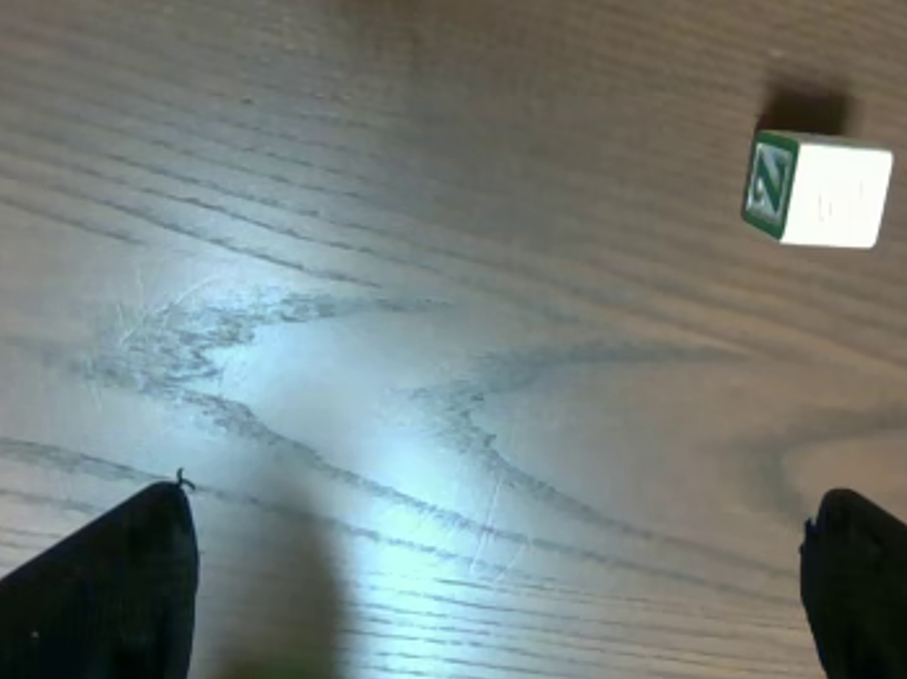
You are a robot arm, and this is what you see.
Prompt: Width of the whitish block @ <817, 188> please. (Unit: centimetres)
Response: 3.9 centimeters

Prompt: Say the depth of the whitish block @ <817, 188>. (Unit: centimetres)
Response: 24.0 centimeters

